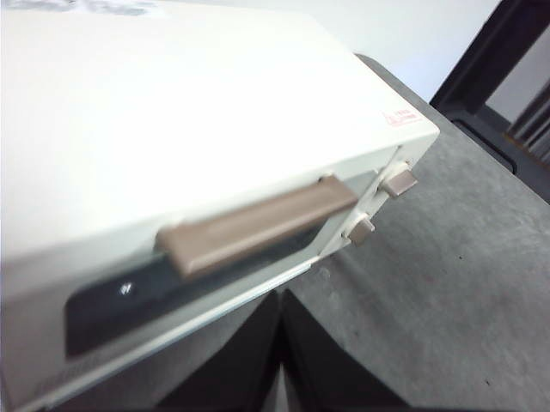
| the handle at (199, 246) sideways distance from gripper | 4.2 centimeters left |
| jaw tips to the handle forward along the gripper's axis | 7.1 centimeters |
